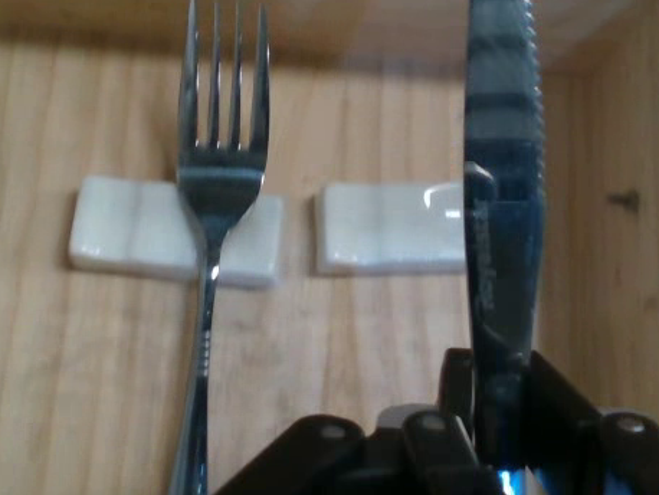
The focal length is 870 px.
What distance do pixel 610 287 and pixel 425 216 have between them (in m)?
0.07

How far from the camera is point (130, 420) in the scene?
0.31 metres

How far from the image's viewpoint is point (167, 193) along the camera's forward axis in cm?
31.5

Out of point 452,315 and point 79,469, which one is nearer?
point 79,469

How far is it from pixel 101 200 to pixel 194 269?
41 mm

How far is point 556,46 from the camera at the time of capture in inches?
13.19

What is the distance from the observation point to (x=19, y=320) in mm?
316

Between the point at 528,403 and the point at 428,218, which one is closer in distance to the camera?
the point at 528,403

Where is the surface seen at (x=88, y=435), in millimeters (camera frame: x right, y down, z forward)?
(-85, 66, 308)

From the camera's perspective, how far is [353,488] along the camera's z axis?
0.435ft

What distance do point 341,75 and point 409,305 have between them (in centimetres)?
9.8

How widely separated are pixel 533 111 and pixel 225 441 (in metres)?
0.19

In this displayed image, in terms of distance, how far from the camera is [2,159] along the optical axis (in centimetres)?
33.0

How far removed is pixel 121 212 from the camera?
312mm

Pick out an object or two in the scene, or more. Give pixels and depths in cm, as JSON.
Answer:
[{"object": "fork", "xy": [222, 170], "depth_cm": 31.3}, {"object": "knife", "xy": [504, 127], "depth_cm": 16.3}]

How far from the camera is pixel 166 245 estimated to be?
1.020 ft

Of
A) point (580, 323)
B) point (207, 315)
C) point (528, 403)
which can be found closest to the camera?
point (528, 403)

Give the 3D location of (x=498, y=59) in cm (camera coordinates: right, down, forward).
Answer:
(3.1, -3.5, 16.2)
